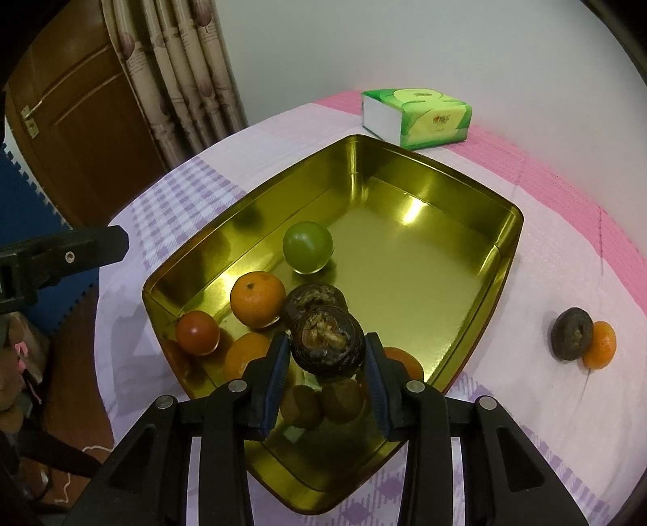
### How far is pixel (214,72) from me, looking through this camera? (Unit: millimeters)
696

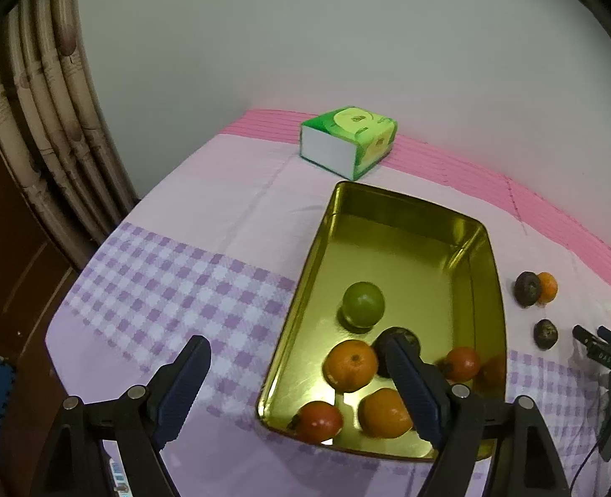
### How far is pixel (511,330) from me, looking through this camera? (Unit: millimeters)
208

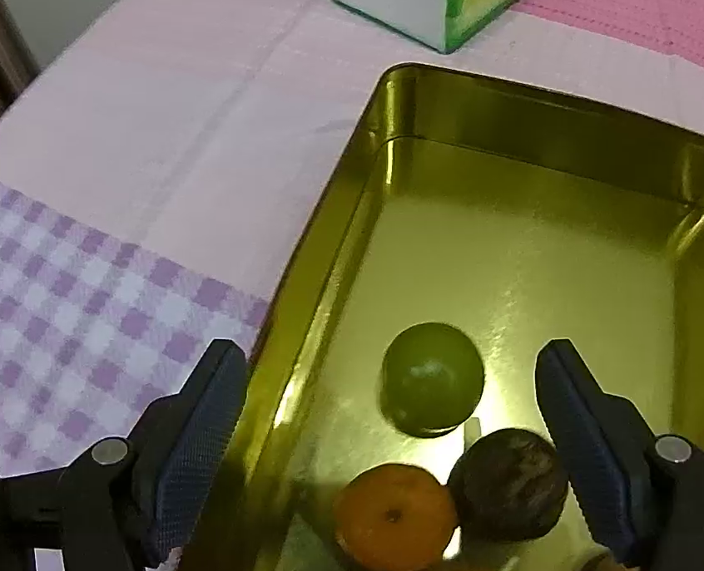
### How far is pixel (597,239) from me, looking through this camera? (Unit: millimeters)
213

